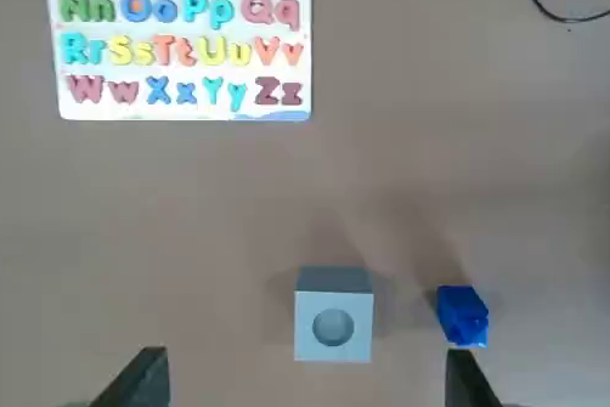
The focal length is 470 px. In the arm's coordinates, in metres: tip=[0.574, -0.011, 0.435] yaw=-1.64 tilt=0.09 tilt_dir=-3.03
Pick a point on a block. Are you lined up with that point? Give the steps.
Block: pixel (334, 297)
Spot straight below the gripper: (328, 169)
Gap right in the picture ≈ 0.006 m
Gap up in the picture ≈ -0.137 m
Picture right, in the arm's axes = (cos(yaw), sin(yaw)) = (cos(-1.64), sin(-1.64)) = (-0.069, -0.998)
Picture up, in the arm's axes = (-sin(yaw), cos(yaw)) = (0.998, -0.069)
Move = gap right × picture right + gap up × picture up = 0.006 × (-0.069, -0.998) + (-0.137) × (0.998, -0.069) = (-0.137, 0.003) m
New position = tip + move = (0.574, -0.011) + (-0.137, 0.003) = (0.437, -0.008) m
Distance to move = √((-0.137)² + 0.003²) = 0.137 m
Lined up (within 0.02 m)? 0.137 ≥ 0.02, so no
